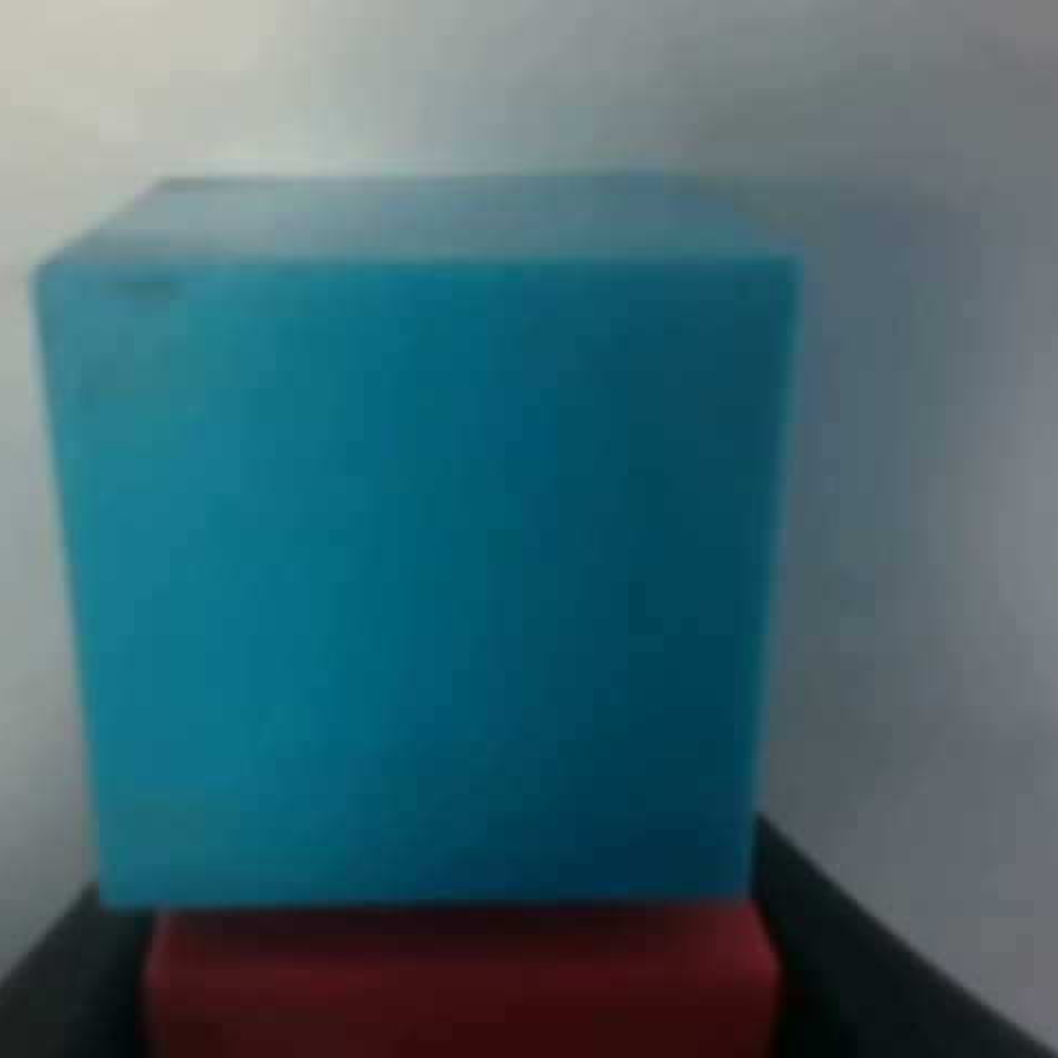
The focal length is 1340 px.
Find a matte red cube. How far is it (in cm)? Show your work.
Location: (459, 981)
Edge pixels: (144, 977), (779, 977)
Span in the image = 779 - 144 = 635 px
Real span ≈ 4.1 cm
Distance = focal length · real span / span in the image = 1340 · 4.1 / 635 = 8.7 cm
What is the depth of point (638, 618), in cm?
7.8
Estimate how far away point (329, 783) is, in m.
0.082
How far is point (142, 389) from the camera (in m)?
0.073
